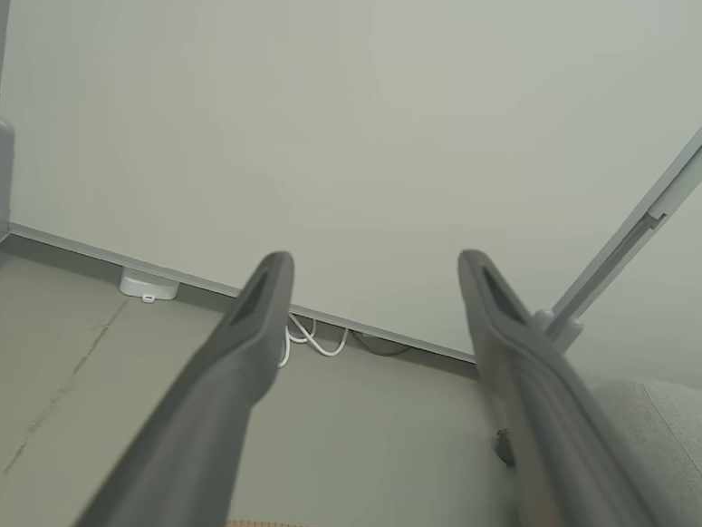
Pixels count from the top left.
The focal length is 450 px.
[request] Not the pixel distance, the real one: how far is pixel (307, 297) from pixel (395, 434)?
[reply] Approx. 28.7 centimeters.
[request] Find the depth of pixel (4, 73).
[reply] Approx. 59.4 centimeters.
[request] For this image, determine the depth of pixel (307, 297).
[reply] Approx. 81.9 centimeters.
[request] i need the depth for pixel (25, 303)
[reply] Approx. 71.5 centimeters.
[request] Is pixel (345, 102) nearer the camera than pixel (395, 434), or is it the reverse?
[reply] Pixel (345, 102).
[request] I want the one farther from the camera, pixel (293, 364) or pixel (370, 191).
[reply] Pixel (293, 364).
